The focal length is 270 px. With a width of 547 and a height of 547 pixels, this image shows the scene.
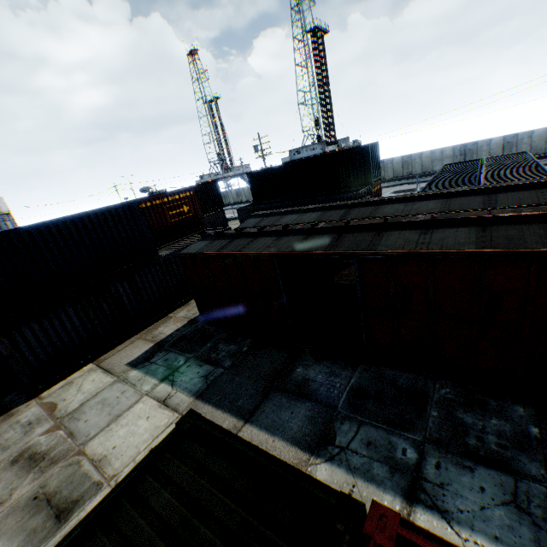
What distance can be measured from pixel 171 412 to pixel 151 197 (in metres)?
12.6

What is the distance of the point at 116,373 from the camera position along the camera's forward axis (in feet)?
34.9

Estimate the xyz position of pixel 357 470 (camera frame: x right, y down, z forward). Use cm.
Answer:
(172, 402, 558)

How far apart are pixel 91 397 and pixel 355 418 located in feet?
29.6

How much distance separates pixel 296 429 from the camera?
6734mm

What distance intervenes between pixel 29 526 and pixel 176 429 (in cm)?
573

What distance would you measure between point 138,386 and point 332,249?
321 inches

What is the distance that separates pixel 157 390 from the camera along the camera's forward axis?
9227 mm

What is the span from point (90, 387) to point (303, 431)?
838cm

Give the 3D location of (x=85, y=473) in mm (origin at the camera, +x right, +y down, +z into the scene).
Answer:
(-4743, 5045, 6914)

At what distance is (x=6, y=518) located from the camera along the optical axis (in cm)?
629

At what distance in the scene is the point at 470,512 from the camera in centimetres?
460

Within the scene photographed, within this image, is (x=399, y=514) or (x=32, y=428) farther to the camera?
(x=32, y=428)

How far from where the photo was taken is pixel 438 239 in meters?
6.40

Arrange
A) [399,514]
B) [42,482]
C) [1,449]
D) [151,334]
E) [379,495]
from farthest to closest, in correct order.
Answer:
[151,334] → [1,449] → [42,482] → [379,495] → [399,514]

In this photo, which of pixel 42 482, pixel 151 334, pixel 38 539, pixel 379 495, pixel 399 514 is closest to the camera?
pixel 399 514

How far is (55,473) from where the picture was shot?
23.3 feet

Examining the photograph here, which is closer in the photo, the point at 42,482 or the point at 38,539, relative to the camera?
the point at 38,539

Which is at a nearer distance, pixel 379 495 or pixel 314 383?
pixel 379 495

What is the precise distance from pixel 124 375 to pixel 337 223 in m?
9.64

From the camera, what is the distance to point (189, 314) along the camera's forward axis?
46.2 feet

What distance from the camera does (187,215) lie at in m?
18.4

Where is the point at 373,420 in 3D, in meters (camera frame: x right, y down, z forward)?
(2.39, 3.49, 6.51)
